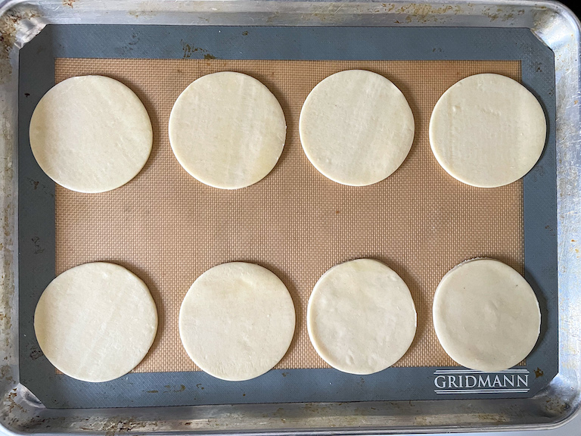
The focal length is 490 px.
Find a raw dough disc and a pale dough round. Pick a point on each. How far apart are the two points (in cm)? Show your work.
Raw dough disc: at (96, 321), depth: about 37.7 cm
Pale dough round: at (90, 133), depth: about 38.1 cm
Difference in the image plane: about 14.5 cm
Depth difference = 38.1 - 37.7 = 0.4 cm
Total distance = sqrt(difference in the image plane^2 + depth difference^2) = sqrt(14.5^2 + 0.4^2) = 14.5 cm
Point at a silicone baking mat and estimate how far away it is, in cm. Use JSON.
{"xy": [286, 208], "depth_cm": 39.0}
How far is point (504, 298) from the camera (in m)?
0.38
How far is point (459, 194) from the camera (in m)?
0.39
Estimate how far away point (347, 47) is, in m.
0.39
